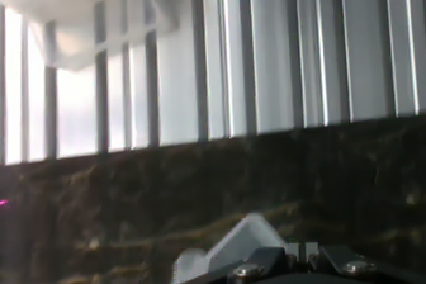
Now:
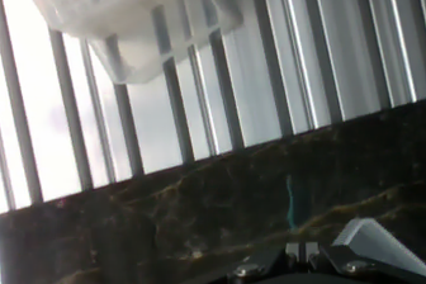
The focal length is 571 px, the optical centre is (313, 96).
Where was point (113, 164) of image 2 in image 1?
[29, 144]
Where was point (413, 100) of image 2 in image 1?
[325, 124]
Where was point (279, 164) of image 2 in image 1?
[191, 166]
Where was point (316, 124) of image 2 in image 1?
[231, 134]
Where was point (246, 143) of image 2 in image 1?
[162, 143]
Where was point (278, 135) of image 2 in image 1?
[194, 138]
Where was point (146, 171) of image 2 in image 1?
[59, 156]
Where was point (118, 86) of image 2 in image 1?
[49, 69]
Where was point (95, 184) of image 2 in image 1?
[7, 161]
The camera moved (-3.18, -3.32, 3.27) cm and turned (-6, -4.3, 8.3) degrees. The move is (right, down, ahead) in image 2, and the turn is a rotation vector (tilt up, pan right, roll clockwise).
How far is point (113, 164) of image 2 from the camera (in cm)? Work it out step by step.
In image 1: (29, 144)
Lens distortion: small
Without the rotation = (29, 144) rotated by (6, 4.3, -8.3) degrees = (87, 120)
Shift in y = 120 - 164 = -44 px
Pixels from centre = 120 - 96 = 24 px
Depth = (focal length · move down - pixels from centre · move ahead) / shift = (571 · (-3.32) - 24 · 3.27) / (-44) = (-1895.72 - 78.48) / (-44) = -1974.2 / (-44) = 44.9 cm
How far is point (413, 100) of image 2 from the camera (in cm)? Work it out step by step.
In image 1: (325, 124)
Lens distortion: small
Without the rotation = (325, 124) rotated by (6, 4.3, -8.3) degrees = (368, 59)
Shift in x = 368 - 413 = -45 px
Pixels from centre = 368 - 313 = 55 px
Depth = (focal length · move right - pixels from centre · move ahead) / shift = (571 · (-3.18) - 55 · 3.27) / (-45) = (-1815.78 - 179.85) / (-45) = -1995.63 / (-45) = 44.3 cm
